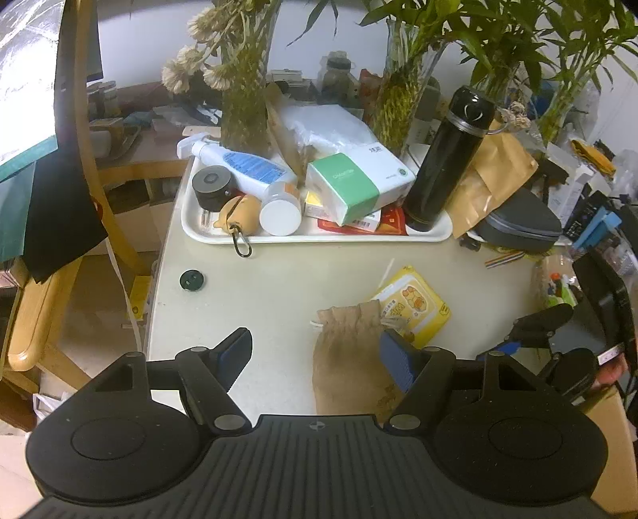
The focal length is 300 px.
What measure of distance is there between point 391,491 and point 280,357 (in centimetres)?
28.2

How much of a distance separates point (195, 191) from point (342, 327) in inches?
10.81

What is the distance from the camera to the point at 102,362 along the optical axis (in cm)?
64.7

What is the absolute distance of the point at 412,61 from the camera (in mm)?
357

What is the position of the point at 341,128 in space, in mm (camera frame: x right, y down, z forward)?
(42, -228, 454)

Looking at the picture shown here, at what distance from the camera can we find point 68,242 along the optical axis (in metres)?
0.363

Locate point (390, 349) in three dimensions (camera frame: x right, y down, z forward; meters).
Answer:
(0.033, 0.037, 0.125)

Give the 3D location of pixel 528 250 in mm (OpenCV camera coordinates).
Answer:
(400, -29, 455)

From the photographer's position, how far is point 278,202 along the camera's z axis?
0.355 metres

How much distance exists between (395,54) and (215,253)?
406 mm

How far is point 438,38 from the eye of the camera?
0.313 m

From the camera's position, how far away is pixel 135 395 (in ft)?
0.205

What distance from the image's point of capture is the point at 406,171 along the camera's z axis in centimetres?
40.0

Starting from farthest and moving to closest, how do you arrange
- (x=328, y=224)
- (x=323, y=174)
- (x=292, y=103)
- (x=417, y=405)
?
(x=292, y=103)
(x=328, y=224)
(x=323, y=174)
(x=417, y=405)

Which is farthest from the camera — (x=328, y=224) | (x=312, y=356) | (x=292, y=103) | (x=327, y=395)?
(x=292, y=103)

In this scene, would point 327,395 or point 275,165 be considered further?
point 275,165

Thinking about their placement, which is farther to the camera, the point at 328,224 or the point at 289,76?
the point at 289,76

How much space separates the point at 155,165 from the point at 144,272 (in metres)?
0.331

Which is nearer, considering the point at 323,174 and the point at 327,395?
the point at 327,395

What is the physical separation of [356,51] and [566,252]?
0.837 m

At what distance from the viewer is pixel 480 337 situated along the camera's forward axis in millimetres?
364

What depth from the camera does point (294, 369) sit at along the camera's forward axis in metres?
0.305

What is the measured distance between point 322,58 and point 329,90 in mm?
119
